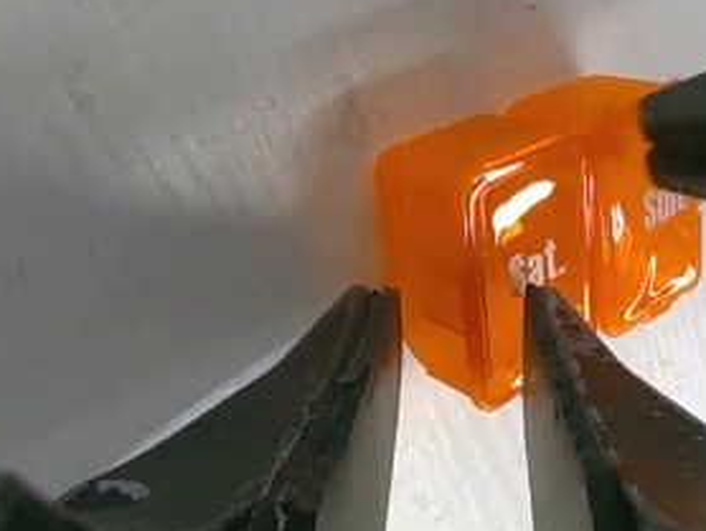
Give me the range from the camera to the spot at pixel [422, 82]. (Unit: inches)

It's roughly 6.2 in from the lens.

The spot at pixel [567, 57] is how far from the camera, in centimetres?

That's 17.7 cm.

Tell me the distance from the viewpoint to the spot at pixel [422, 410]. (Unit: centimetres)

Depth: 17.4 cm.

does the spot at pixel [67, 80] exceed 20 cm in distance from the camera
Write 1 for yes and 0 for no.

0

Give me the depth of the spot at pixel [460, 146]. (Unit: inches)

Maybe 5.9 in.

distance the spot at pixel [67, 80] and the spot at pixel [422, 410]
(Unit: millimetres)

Just about 83 mm.

